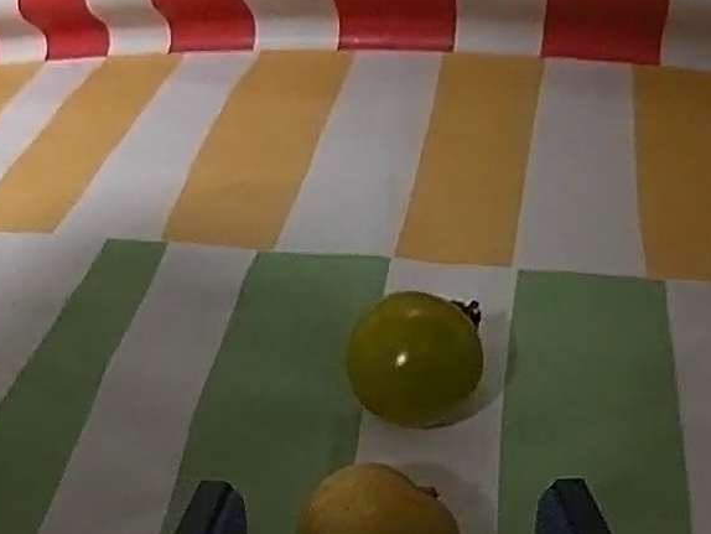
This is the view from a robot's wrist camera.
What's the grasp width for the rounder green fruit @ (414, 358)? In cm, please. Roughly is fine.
3
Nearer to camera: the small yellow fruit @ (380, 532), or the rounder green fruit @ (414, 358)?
small yellow fruit
